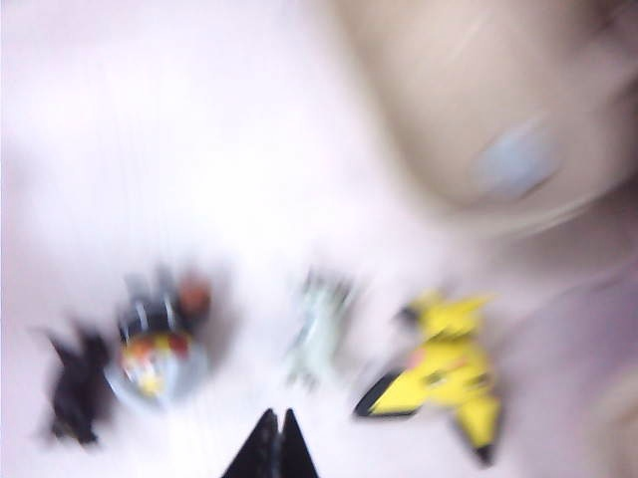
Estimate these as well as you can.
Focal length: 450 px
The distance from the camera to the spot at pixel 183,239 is 0.245 meters.
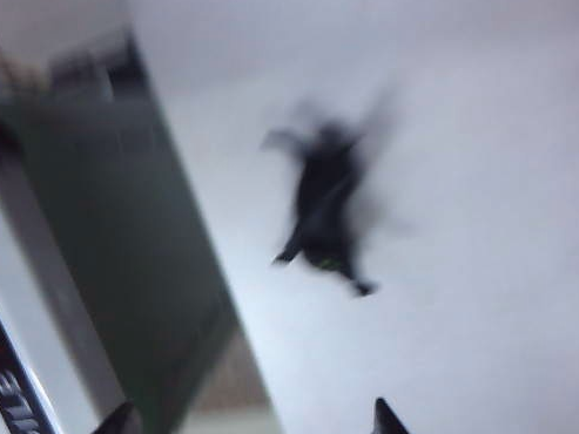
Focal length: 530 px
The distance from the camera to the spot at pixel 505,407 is 0.201 meters.
